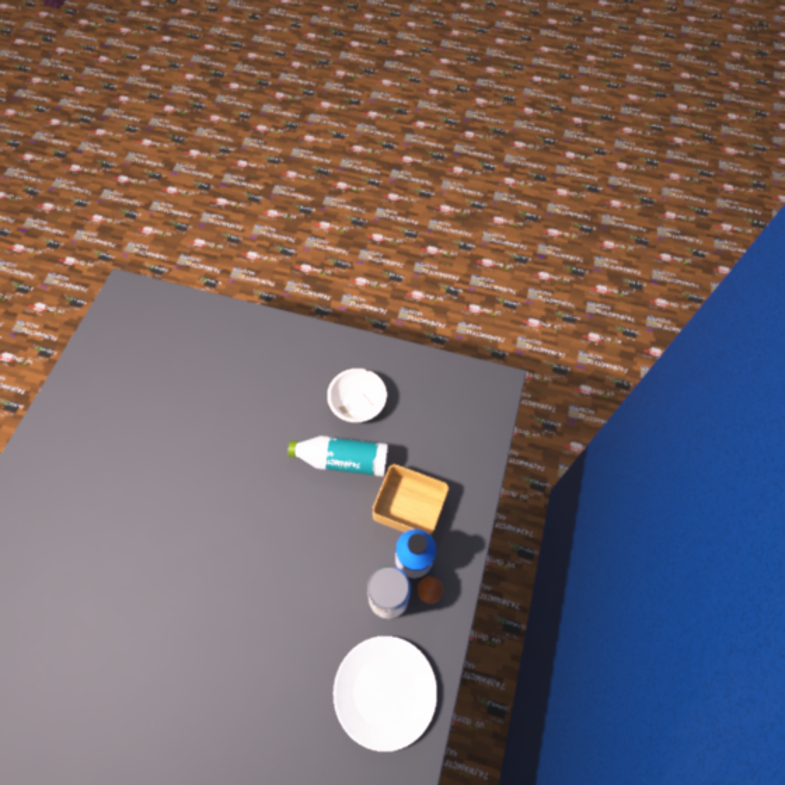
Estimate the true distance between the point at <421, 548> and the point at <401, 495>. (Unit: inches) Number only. 7.3
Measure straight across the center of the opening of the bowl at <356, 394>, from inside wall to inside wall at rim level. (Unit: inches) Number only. 4.0
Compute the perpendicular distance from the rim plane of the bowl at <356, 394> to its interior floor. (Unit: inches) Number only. 1.4
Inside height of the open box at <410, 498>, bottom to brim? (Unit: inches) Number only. 1.7
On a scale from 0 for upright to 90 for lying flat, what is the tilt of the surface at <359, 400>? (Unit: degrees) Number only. 90
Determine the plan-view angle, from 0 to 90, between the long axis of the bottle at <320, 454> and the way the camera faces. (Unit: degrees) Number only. 84
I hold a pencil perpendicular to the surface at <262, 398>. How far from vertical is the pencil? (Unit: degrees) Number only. 0
